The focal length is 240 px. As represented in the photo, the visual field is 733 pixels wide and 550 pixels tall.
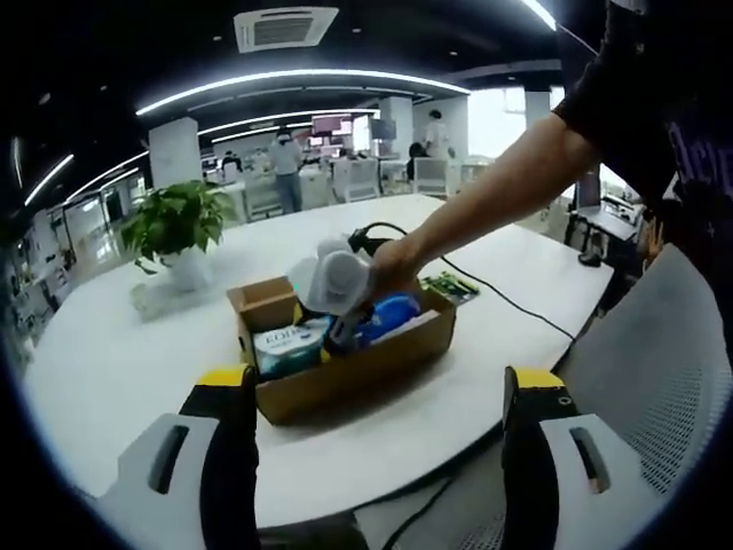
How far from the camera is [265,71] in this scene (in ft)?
9.206

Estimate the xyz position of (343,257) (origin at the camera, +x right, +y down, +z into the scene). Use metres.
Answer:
(-0.028, -0.008, 0.203)

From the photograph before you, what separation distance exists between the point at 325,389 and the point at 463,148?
6.306 metres

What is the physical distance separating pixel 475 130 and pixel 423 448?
20.627ft

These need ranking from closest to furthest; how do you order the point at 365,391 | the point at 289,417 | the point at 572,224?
the point at 289,417
the point at 365,391
the point at 572,224

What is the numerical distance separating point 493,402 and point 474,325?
0.533 feet

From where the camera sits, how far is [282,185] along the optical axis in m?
2.807

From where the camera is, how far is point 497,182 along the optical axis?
0.213 metres

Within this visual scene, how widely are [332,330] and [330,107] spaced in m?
7.221

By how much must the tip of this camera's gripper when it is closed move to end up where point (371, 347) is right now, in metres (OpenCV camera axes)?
(-0.003, 0.042, 0.145)

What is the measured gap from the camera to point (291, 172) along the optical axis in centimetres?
272.3

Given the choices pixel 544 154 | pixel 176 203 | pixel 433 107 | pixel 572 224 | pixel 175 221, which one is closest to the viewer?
pixel 544 154

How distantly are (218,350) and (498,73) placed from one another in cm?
573.1

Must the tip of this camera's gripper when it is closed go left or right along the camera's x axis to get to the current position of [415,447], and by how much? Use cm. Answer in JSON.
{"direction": "right", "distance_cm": 4.8}

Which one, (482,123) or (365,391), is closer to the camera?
(365,391)

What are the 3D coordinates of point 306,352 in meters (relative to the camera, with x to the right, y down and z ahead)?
(-0.093, 0.112, 0.299)

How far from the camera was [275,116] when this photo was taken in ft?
16.782

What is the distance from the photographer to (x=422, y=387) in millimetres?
305

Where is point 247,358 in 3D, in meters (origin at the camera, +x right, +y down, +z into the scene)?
(-0.166, 0.118, 0.268)

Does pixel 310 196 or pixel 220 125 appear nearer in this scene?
pixel 310 196

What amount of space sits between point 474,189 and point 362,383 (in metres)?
0.268

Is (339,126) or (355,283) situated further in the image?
(339,126)

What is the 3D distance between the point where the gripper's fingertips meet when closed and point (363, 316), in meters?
0.155

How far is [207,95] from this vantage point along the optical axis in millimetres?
3088

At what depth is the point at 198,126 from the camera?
415.5 cm

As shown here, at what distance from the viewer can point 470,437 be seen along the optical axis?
0.228 metres

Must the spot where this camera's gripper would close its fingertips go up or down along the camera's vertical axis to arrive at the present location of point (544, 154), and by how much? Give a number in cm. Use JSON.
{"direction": "up", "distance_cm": 16.4}
